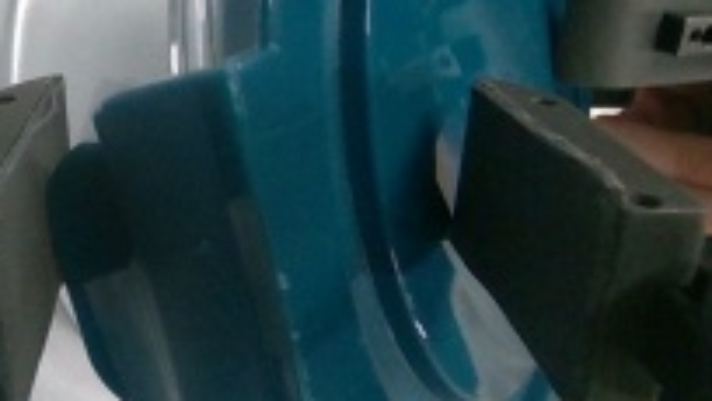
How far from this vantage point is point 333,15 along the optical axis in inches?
3.57

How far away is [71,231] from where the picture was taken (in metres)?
0.091

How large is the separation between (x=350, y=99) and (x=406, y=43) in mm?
15

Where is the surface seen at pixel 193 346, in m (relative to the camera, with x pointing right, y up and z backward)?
(-0.020, -0.018, -0.090)

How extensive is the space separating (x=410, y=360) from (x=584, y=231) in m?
0.037

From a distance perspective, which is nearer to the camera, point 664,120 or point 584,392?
point 584,392

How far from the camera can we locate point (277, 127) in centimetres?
8.2

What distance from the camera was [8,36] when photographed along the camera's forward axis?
0.477 ft

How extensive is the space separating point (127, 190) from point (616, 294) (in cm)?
5.3

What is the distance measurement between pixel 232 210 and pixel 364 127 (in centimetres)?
2.1

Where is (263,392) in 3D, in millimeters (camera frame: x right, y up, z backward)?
(-11, -22, -89)

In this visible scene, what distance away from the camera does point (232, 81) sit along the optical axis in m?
0.076

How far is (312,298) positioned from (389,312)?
21mm

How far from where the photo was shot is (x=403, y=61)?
0.102 meters

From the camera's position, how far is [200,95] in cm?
7.7

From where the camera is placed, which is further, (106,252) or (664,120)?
(664,120)

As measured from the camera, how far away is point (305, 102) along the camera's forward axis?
3.37 inches

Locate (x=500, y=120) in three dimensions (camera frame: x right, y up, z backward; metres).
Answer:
(0.017, 0.010, -0.099)

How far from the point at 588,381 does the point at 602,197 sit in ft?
0.070

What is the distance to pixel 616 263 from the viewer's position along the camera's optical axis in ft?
0.268
